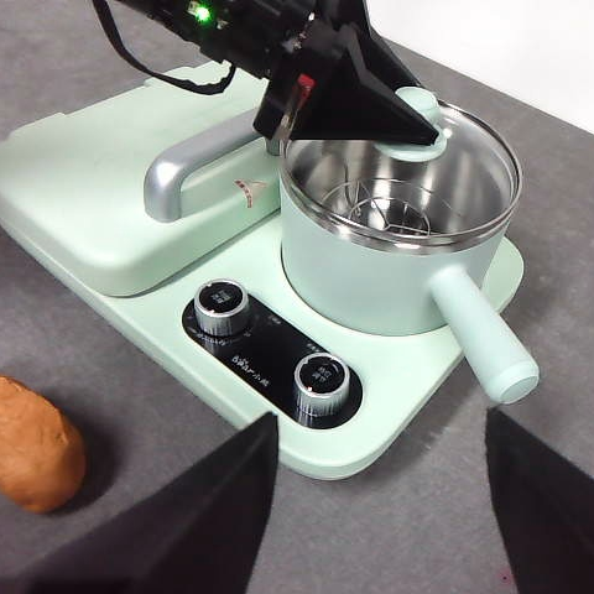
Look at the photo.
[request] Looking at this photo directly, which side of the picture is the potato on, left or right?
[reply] left
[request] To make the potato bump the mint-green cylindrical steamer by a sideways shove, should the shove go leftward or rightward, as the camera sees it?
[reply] rightward
